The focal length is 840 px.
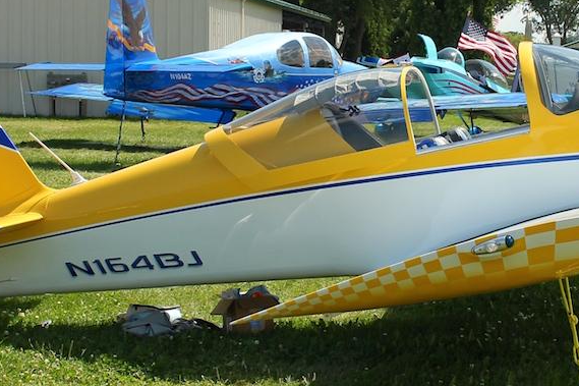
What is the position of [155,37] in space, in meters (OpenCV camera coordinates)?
(-3.87, -4.55, 25.06)

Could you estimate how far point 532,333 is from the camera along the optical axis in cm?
565

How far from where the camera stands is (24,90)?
2555cm

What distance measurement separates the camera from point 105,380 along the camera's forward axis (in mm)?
5152

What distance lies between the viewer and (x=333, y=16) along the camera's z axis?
130 ft

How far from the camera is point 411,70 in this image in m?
5.07

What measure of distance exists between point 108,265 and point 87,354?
59 cm

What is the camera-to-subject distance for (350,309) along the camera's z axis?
467 centimetres

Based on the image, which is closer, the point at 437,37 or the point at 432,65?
the point at 432,65

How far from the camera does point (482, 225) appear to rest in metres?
4.64

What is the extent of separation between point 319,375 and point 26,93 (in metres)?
22.1

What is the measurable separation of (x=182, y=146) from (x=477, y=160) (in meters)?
12.0

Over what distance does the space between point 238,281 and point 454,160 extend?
60.9 inches

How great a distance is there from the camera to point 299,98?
522 cm

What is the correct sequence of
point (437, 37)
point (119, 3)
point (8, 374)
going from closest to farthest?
1. point (8, 374)
2. point (119, 3)
3. point (437, 37)

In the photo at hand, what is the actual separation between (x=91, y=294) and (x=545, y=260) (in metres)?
4.08

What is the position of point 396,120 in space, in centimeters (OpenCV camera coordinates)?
(63, -43, 496)

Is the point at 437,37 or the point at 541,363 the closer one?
the point at 541,363

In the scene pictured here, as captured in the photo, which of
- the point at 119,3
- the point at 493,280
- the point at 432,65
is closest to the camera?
the point at 493,280

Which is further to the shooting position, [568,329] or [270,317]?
[568,329]

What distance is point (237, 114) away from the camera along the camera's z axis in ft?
55.4

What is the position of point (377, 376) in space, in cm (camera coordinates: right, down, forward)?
(52, 107, 498)

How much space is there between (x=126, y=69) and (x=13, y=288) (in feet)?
34.2
